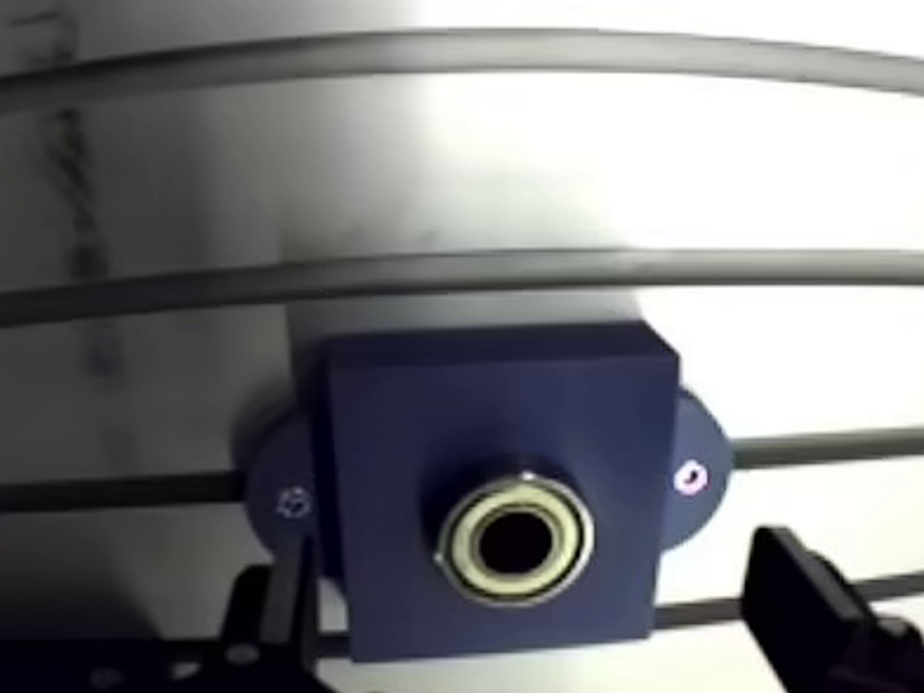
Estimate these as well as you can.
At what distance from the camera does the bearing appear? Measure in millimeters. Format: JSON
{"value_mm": 196}
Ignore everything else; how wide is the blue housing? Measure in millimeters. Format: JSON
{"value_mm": 76}
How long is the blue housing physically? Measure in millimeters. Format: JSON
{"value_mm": 118}
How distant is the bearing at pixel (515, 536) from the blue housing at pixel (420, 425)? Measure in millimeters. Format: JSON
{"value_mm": 33}
